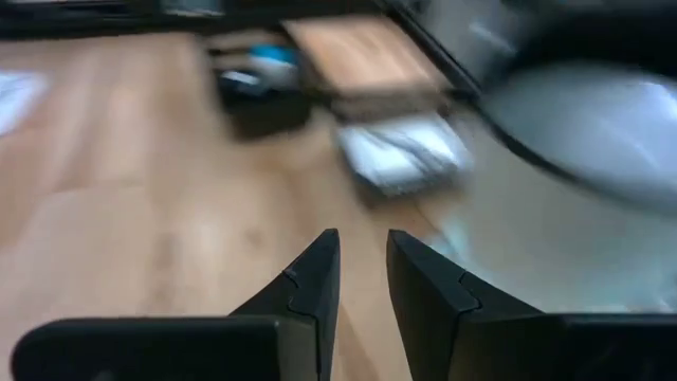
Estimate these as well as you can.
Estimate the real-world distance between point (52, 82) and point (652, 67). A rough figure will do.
52 centimetres

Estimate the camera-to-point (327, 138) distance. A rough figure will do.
36 centimetres

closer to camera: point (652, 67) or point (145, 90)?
point (652, 67)

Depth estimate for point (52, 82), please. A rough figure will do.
39 centimetres

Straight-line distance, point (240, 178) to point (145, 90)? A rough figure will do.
18 centimetres

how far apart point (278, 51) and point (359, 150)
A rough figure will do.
17 centimetres

